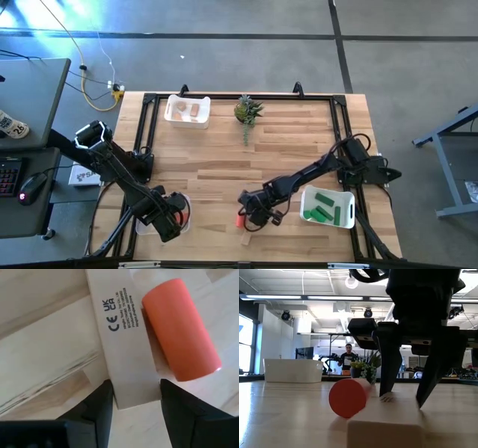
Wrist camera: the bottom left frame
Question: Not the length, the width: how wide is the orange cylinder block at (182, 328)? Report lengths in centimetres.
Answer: 3.0 centimetres

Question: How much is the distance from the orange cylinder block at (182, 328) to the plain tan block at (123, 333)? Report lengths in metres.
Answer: 0.038 metres

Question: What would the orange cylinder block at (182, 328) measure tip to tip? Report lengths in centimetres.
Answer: 6.4 centimetres

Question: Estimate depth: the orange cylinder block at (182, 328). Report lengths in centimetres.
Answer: 10.1 centimetres

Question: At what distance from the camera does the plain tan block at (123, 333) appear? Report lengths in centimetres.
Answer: 10.6 centimetres

